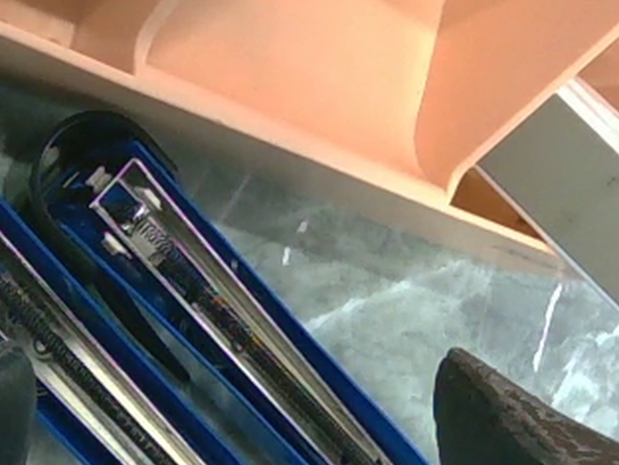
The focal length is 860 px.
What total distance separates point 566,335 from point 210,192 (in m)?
0.148

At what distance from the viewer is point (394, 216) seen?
0.734ft

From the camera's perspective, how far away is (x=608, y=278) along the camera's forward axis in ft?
0.678

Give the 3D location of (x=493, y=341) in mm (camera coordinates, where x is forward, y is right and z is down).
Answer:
(269, 57, 34)

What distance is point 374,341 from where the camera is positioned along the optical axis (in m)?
0.238

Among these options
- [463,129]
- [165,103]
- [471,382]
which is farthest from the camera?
[463,129]

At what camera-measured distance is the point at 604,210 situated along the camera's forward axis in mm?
203

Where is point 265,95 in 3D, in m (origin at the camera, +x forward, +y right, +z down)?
(0.179, -0.009, -0.028)

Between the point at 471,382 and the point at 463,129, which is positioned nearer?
the point at 471,382

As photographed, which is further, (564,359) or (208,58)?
(564,359)

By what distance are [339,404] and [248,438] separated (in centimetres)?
2.7

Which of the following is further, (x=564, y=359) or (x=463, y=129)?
(x=564, y=359)

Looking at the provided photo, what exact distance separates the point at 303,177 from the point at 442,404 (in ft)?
0.238

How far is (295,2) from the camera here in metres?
0.182

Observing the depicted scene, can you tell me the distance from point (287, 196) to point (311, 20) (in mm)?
48

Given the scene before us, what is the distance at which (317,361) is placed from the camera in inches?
7.76

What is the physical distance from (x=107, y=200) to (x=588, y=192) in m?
0.111

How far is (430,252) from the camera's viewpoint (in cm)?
24.9

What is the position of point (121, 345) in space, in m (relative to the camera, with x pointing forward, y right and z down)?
(0.171, -0.038, 0.023)

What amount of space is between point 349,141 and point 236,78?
0.105 feet

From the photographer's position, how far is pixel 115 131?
17.3 cm

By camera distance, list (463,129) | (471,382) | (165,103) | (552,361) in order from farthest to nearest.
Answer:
(552,361), (463,129), (165,103), (471,382)

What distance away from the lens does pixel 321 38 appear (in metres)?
0.187
